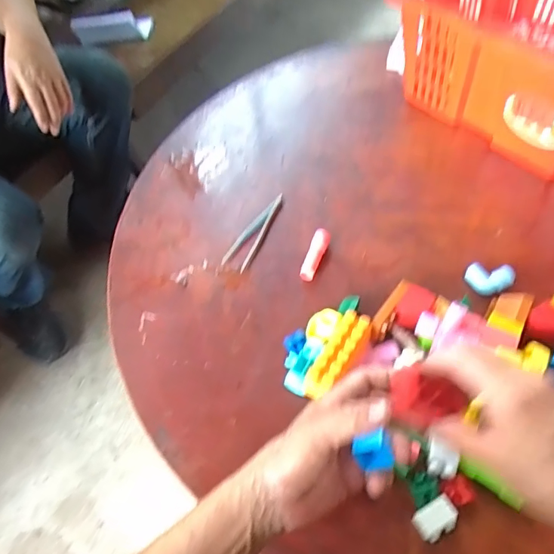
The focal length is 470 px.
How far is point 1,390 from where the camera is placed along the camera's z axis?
1115mm

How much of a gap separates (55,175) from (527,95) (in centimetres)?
100.2

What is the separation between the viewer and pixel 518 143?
0.604 m

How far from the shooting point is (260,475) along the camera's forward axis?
30.9 cm

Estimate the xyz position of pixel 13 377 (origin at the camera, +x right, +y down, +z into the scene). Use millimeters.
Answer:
(-631, 242, 1117)

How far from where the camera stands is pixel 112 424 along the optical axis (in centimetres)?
101.7

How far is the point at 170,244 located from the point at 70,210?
29.08 inches

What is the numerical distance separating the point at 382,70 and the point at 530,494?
2.306 ft

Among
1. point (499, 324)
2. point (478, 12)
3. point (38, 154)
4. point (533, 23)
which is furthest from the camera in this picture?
point (38, 154)

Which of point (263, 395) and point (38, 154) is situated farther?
point (38, 154)

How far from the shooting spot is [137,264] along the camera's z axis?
0.567 metres

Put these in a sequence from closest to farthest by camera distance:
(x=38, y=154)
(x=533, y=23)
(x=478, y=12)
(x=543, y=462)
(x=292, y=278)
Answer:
1. (x=543, y=462)
2. (x=292, y=278)
3. (x=478, y=12)
4. (x=533, y=23)
5. (x=38, y=154)

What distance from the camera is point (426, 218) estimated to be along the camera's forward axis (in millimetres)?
575

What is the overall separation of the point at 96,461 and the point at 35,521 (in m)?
0.168

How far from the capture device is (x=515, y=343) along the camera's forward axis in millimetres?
437

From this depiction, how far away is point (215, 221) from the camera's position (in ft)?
1.980

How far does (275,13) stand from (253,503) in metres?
1.897

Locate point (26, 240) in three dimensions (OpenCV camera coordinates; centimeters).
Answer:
(-44.2, -6.5, 82.2)

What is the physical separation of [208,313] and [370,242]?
0.683ft

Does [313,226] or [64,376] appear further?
[64,376]

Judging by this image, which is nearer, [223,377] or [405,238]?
[223,377]

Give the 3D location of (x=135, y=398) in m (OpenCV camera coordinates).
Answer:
(-0.145, 0.124, 0.478)

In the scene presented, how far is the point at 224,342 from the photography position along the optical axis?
501mm
